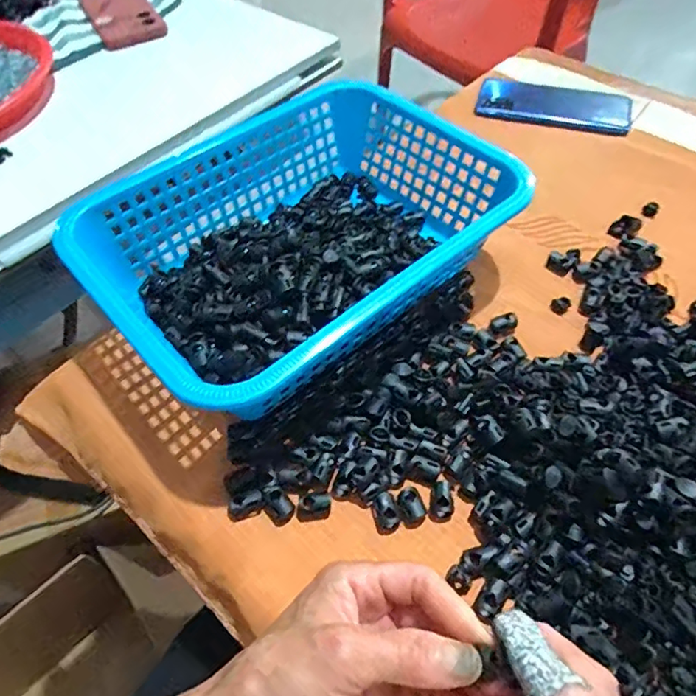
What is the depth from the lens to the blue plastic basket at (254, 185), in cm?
41.0
